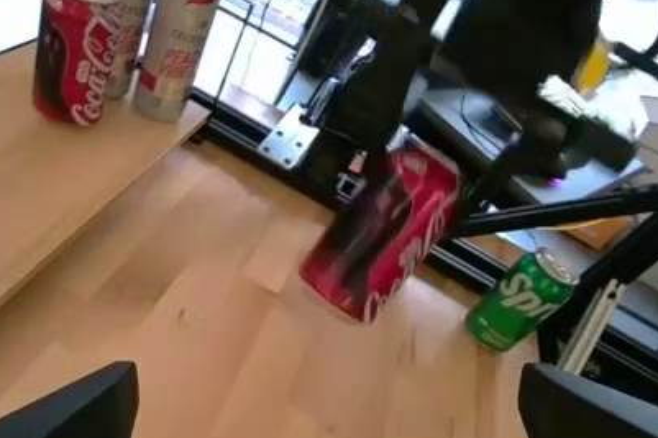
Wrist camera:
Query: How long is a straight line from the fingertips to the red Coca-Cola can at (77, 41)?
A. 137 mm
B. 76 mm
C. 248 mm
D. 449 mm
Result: D
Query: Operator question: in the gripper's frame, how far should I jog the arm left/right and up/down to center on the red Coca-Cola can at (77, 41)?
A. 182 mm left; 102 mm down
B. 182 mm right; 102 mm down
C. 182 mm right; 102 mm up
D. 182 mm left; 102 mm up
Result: D
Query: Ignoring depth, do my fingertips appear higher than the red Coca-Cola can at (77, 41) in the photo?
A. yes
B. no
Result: B
